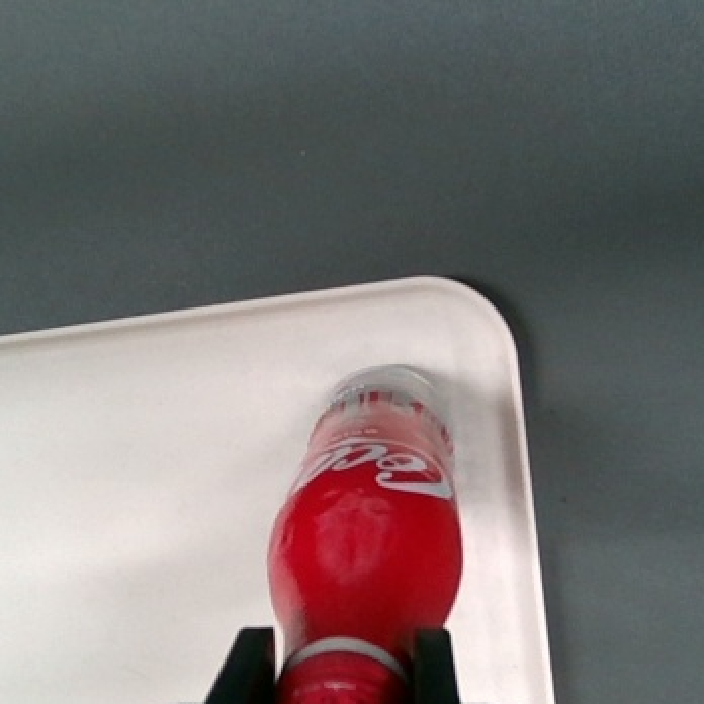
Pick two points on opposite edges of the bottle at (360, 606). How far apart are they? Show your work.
Real size: about 4.0 cm
Edge pixels: (274, 605), (450, 609)
Size in pixels = sqrt((450 - 274)^2 + (609 - 605)^2) = 176 px
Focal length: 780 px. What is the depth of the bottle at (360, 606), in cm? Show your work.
Distance = focal length * real size / size in pixels = 780 * 4.0 / 176 = 17.7 cm
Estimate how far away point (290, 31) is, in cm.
28.8
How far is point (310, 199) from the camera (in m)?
0.297
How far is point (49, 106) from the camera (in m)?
0.301
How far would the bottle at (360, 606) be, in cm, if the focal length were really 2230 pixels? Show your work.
Distance = focal length * real size / size in pixels = 2230 * 4.0 / 176 = 50.7 cm
